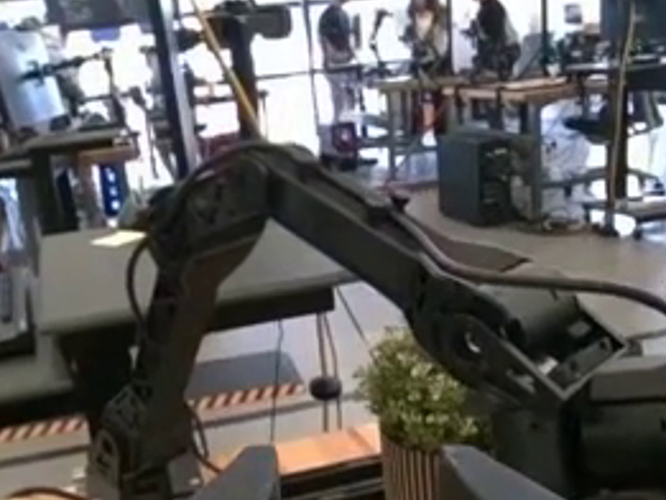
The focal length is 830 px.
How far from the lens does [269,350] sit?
3.519 m

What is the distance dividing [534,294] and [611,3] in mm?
4876

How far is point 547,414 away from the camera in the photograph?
0.413 metres

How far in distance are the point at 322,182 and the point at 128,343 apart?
686mm

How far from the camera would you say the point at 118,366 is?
113.5cm

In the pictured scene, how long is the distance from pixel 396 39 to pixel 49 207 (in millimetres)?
3181

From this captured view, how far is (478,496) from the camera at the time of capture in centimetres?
8.9

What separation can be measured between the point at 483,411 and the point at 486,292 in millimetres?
68

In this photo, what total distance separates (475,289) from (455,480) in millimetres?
345

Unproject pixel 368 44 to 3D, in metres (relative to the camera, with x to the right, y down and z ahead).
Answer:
(0.228, -1.355, 5.698)

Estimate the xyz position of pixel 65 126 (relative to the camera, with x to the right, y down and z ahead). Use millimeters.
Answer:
(-1168, -533, 3606)

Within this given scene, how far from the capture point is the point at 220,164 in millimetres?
554

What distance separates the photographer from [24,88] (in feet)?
11.608

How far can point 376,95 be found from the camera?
5825mm

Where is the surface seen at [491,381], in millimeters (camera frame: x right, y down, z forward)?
(81, 68, 427)

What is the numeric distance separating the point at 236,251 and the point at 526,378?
261mm

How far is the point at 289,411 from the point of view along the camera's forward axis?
10.275 feet

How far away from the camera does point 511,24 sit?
550.2 cm
